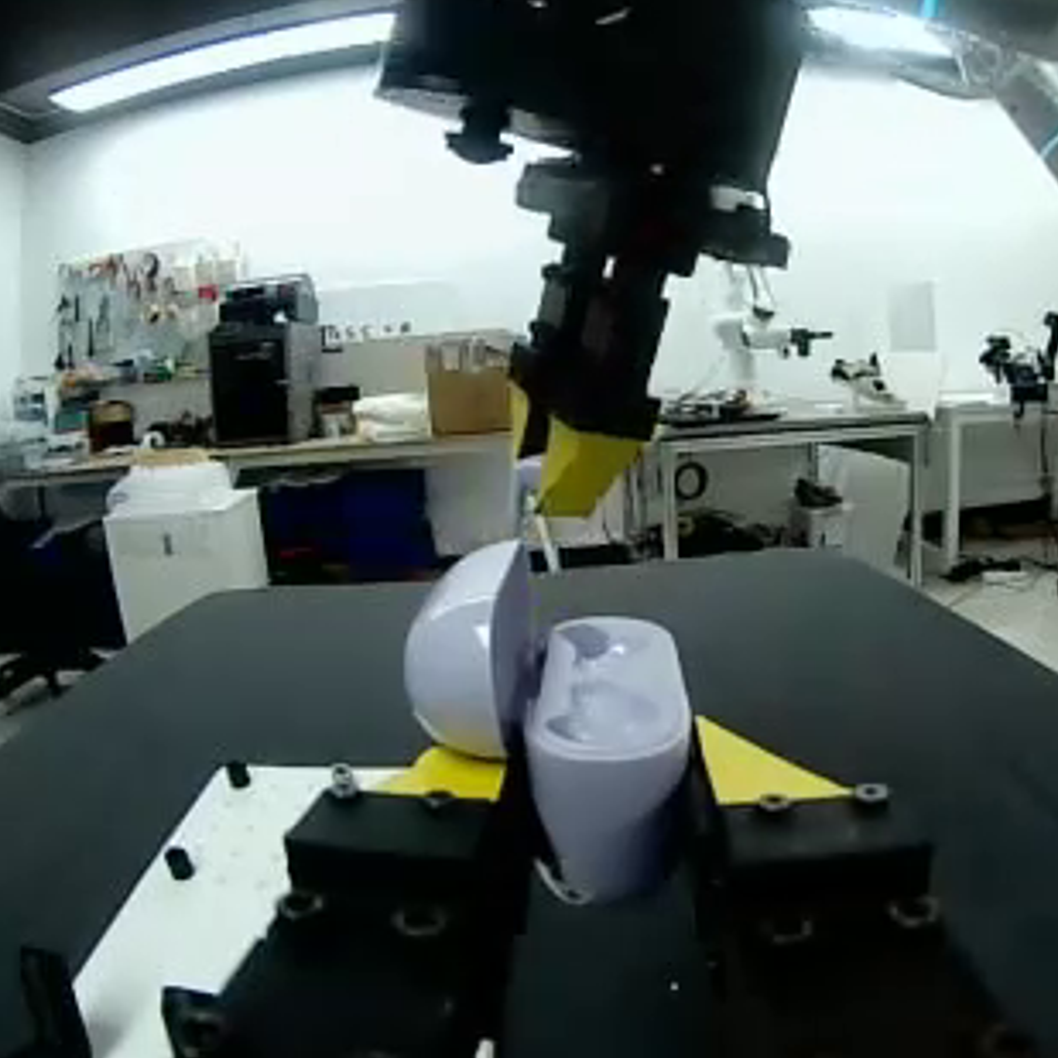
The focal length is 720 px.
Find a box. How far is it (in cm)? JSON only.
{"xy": [467, 371], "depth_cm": 240.3}
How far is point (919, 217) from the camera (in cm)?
314.5
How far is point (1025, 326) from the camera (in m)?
3.221
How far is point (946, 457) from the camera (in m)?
2.901
